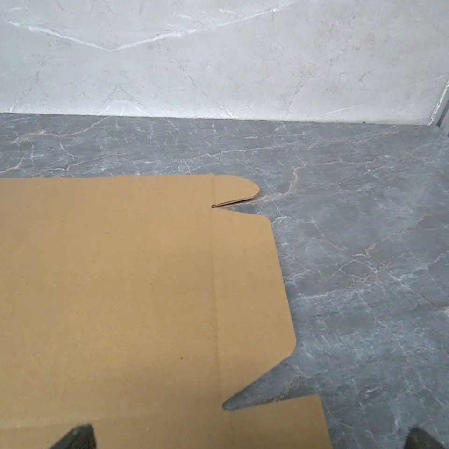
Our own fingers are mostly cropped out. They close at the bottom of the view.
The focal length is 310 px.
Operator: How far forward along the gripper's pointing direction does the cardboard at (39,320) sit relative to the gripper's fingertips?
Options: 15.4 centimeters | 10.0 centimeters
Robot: 10.0 centimeters
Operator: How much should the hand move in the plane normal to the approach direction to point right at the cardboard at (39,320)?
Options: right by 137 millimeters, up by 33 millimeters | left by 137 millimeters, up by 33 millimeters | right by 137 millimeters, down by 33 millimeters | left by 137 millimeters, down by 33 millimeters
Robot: left by 137 millimeters, down by 33 millimeters
